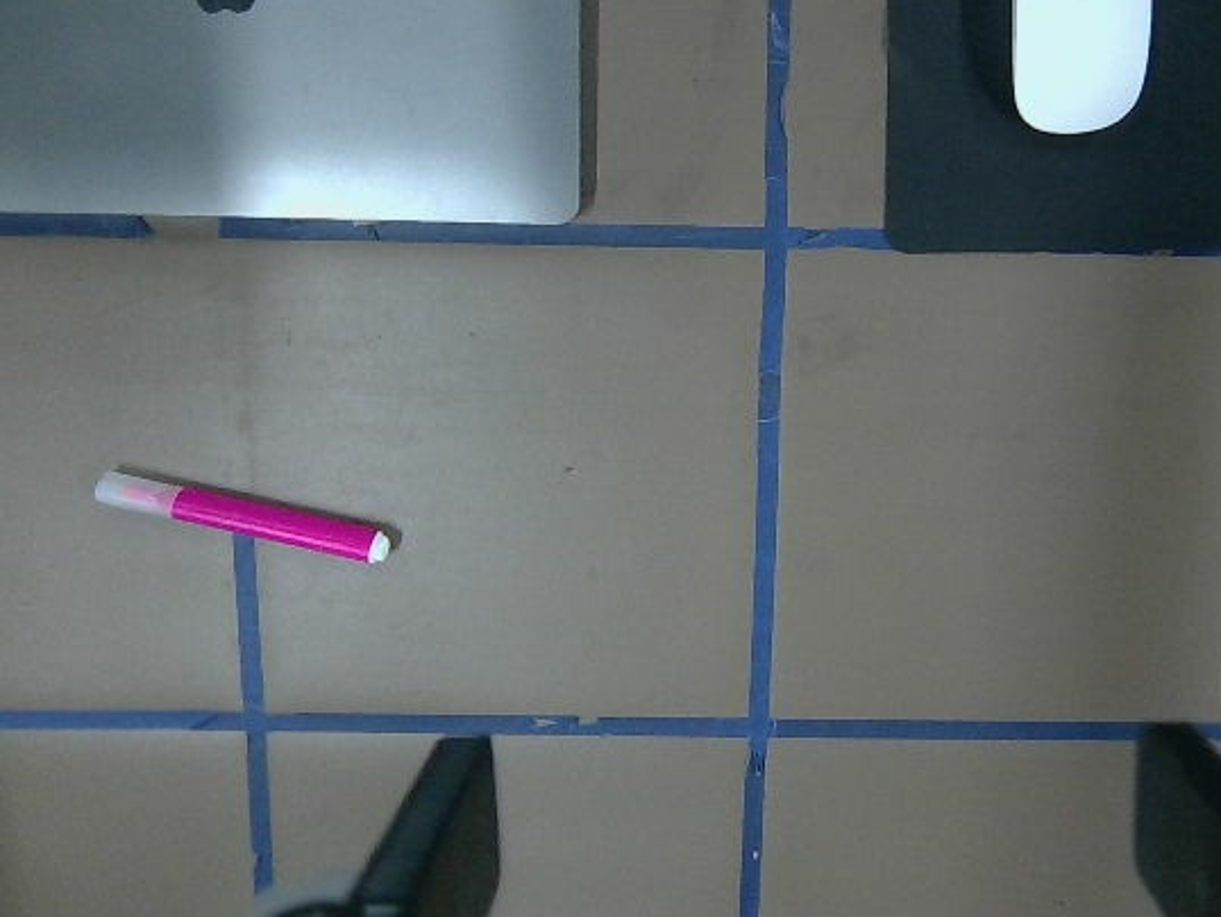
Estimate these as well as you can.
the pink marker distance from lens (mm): 490
